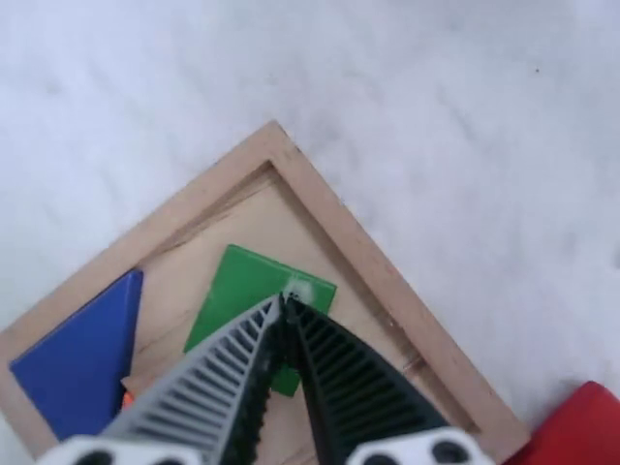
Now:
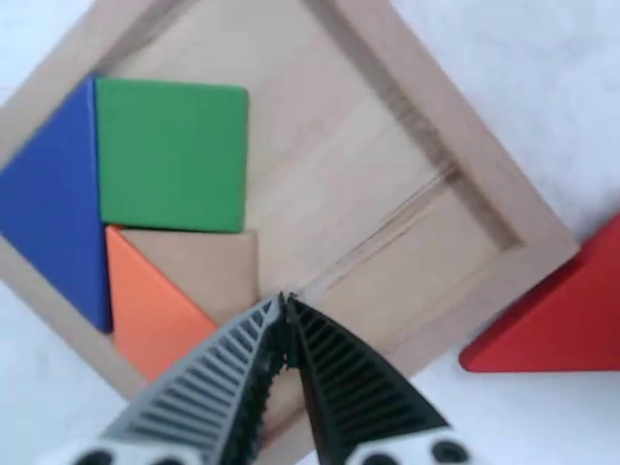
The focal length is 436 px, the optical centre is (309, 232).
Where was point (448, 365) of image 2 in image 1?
out of view
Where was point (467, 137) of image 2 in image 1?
[427, 335]
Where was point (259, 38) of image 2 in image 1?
[265, 247]
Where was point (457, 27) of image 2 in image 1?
[418, 248]
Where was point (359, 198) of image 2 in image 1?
hidden
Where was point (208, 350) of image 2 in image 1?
on the gripper
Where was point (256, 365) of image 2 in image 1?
on the gripper
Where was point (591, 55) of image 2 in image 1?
[525, 273]
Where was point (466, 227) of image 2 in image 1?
hidden
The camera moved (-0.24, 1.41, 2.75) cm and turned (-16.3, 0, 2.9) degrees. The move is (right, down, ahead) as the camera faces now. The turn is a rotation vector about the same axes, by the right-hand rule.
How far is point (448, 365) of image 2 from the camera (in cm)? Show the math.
In image 1: out of view, so can't triangulate
Depth: about 12.5 cm
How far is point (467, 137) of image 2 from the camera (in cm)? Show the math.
In image 1: (427, 335)
Lens distortion: small
Corrected for the turn = (427, 335) rotated by (16.3, 0, -2.9) degrees = (426, 203)
Parallax in y = 203 - 137 = 66 px
Pixels from centre = 203 - 232 = -29 px
Depth = (focal length * move down - pixels from centre * move ahead) / parallax = (436 * 1.41 - (-29) * 2.75) / 66 = (614.76 - (-79.75)) / 66 = 694.51 / 66 = 10.5 cm
